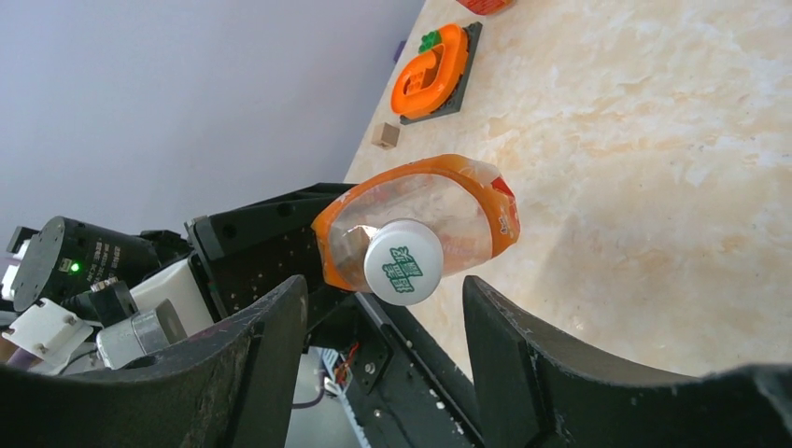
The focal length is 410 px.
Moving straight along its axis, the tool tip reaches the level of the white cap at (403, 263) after 6 millimetres.
